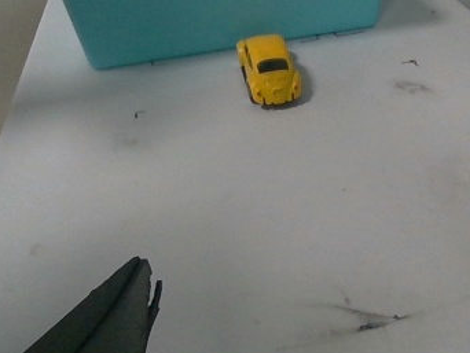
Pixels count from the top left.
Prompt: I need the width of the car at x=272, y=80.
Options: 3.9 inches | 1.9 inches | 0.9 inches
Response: 1.9 inches

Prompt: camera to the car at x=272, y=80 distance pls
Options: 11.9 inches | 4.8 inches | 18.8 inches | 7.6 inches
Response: 18.8 inches

